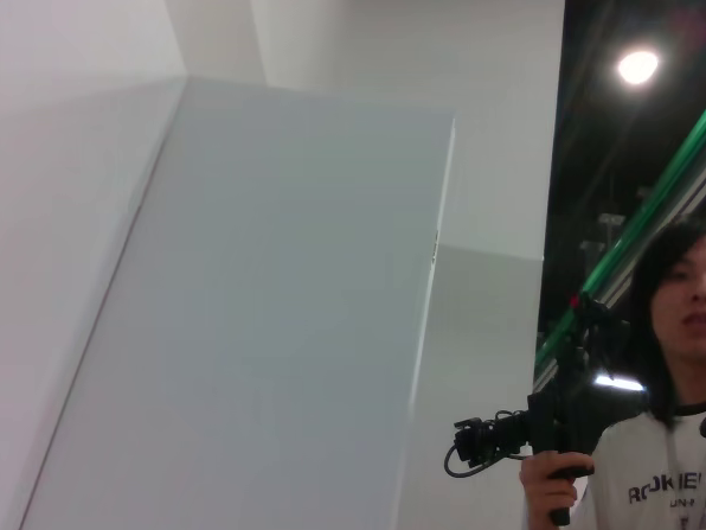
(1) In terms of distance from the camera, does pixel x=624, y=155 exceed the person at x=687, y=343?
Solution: yes
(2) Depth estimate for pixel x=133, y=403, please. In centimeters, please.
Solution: 77.7 cm, roughly.
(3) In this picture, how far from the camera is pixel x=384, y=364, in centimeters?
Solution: I'd estimate 80.1 cm.
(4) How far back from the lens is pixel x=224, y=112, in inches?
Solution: Estimated at 37.7 in.
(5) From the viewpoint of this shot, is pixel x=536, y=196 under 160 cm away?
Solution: no
